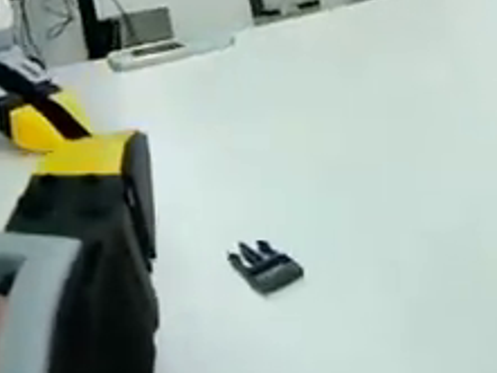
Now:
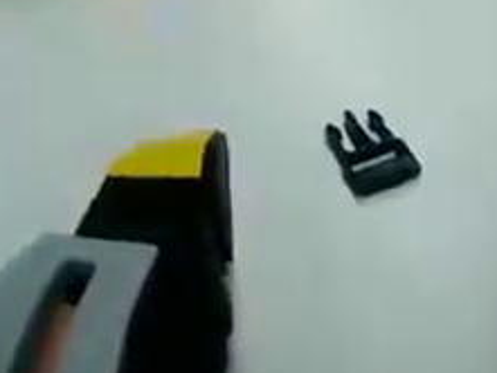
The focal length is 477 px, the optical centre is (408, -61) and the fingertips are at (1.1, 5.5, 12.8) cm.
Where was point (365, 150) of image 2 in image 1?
[260, 265]
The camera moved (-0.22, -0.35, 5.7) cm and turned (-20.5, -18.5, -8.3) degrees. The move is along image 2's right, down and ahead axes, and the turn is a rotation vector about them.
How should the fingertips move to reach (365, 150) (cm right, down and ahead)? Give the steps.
Same point in image 1: (260, 265)
Lens distortion: too large to triangulate
Estimated depth ~ 12.4 cm
Right of the camera ~ -1.2 cm
Down from the camera ~ 5.9 cm
From the fingertips = (right, down, depth) - fingertips = (-1.2, 5.9, 12.4) - (1.1, 5.5, 12.8) = (-2.3, 0.4, -0.4) cm
Between the fingers? maybe
